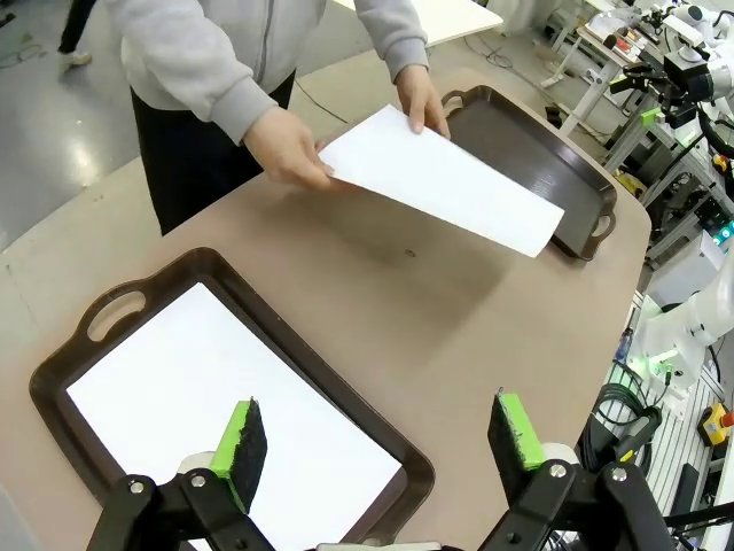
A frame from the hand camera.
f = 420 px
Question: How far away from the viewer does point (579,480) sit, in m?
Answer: 0.089

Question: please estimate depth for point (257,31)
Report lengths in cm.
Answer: 51.0

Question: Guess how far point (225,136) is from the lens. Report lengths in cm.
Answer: 67.9

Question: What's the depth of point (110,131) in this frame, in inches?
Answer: 66.5

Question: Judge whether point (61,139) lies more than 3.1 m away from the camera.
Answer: nope

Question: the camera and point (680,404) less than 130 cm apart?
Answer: yep

